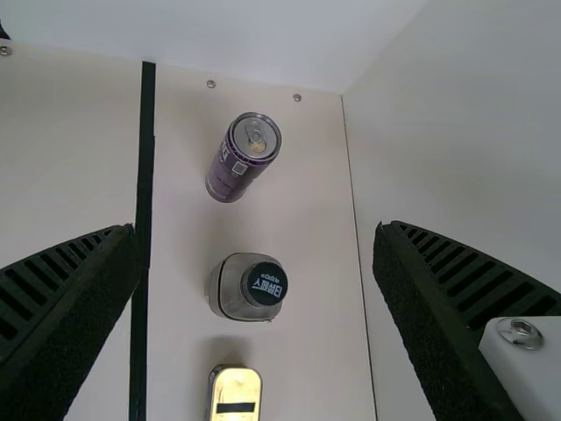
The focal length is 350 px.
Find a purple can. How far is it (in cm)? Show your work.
Location: (250, 146)
Opposite edges: (220, 147), (264, 168)
Size in the image = sqrt((264 - 220)**2 + (168 - 147)**2) = 49 px
Real size ~ 5.2 cm
Distance from the camera = focal length * real size / size in the image = 350 * 5.2 / 49 = 37.1 cm
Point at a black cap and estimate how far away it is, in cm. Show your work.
Location: (266, 284)
Opposite edges: (242, 284), (287, 284)
Size in the image = 287 - 242 = 45 px
Real size ~ 4.0 cm
Distance from the camera = focal length * real size / size in the image = 350 * 4.0 / 45 = 31.1 cm
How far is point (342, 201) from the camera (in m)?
0.55
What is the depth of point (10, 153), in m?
0.40
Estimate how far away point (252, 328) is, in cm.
45.0
